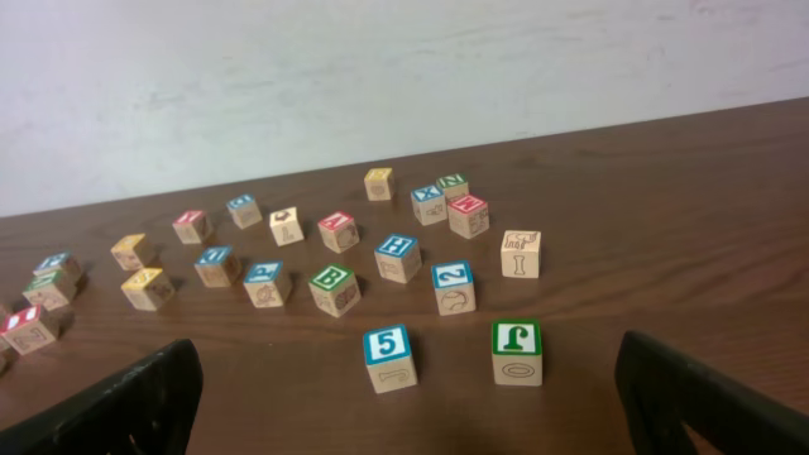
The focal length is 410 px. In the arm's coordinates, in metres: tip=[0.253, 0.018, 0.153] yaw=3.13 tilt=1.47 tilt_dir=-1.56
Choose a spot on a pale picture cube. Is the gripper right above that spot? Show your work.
Pale picture cube: pixel (453, 283)
Going straight down, the gripper lands: below the picture
Error right in the picture: about 0.014 m
Error up in the picture: about 0.188 m
Picture right, in the arm's axes = (cos(yaw), sin(yaw)) = (cos(3.13), sin(3.13)) = (-1.000, 0.012)
Picture up, in the arm's axes = (-sin(yaw), cos(yaw)) = (-0.012, -1.000)
Move = error right * picture right + error up * picture up = 0.014 * (-1.000, 0.012) + 0.188 * (-0.012, -1.000) = (-0.016, -0.188) m
New position = tip + move = (0.253, 0.018) + (-0.016, -0.188) = (0.237, -0.170) m
Length of the move = sqrt((-0.016)^2 + (-0.188)^2) = 0.189 m
Lined up (within 0.02 m)? 0.189 >= 0.02, so no
